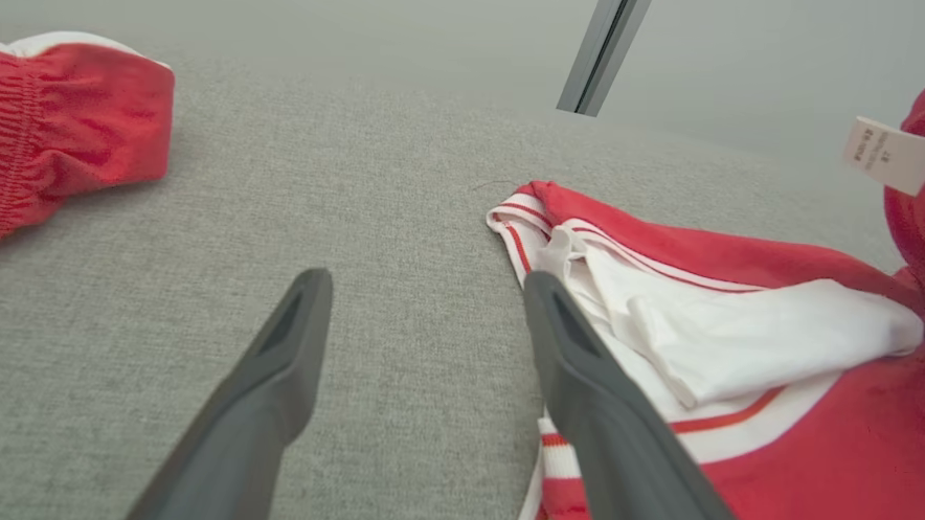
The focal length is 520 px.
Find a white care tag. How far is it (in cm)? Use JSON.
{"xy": [894, 156], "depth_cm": 20.5}
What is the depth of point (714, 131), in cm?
76.9
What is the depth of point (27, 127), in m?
0.167
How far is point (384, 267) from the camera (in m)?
0.212
